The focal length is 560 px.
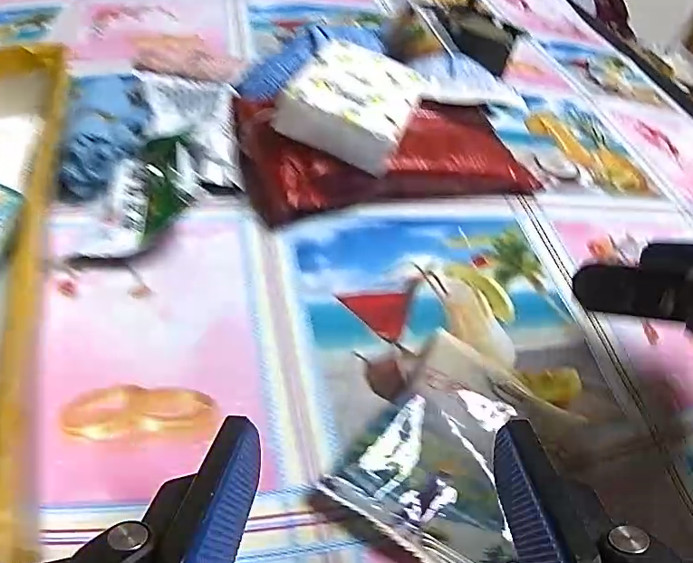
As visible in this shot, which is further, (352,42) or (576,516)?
(352,42)

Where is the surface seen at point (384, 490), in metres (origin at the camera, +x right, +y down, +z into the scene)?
(0.011, 0.065, 0.165)

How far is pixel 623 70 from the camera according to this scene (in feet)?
1.725

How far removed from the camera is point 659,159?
386mm

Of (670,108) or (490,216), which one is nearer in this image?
(490,216)

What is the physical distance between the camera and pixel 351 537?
160mm

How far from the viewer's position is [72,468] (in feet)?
0.516

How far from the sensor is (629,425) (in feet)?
0.677

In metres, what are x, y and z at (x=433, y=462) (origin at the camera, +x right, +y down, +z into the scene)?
(0.028, 0.059, 0.174)

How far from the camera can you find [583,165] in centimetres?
34.9

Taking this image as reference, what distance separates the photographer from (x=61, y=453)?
16.0 cm

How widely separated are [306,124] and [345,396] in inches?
4.65

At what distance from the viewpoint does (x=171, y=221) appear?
0.219 meters

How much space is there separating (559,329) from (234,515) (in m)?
0.187

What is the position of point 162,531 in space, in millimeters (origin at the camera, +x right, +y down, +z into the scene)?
(-30, 40, 80)

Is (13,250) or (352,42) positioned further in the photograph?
(352,42)

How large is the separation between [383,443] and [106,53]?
0.327 m

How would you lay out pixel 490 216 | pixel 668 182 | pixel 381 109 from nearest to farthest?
1. pixel 381 109
2. pixel 490 216
3. pixel 668 182

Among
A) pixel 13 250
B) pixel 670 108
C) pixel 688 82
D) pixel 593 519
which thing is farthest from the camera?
pixel 688 82

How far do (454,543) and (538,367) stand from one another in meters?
0.091

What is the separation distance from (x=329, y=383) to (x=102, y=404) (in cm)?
8.1

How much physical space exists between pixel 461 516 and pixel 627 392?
106mm

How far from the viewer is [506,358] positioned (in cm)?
22.1
